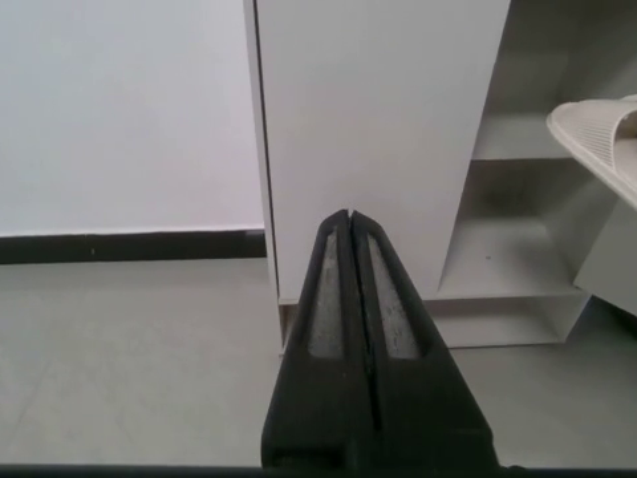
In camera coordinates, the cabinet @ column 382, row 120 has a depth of 400 millimeters.
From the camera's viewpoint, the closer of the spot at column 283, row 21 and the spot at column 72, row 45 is the spot at column 283, row 21.
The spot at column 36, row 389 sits 575 millimeters from the camera.
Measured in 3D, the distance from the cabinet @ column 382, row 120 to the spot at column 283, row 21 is 122 millimeters.
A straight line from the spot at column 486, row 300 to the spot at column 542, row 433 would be 197 millimeters long.
